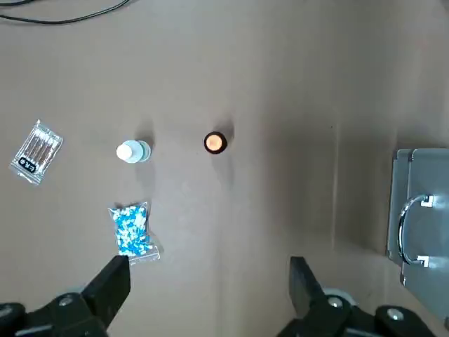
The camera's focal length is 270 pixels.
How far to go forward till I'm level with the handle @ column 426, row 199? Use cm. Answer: About 27.3 centimeters.
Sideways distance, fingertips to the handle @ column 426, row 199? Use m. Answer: Right 0.319 meters.
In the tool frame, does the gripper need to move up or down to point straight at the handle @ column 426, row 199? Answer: Down.
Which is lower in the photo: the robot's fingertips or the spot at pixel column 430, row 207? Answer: The robot's fingertips.
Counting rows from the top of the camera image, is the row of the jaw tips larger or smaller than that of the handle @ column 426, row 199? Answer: Larger.
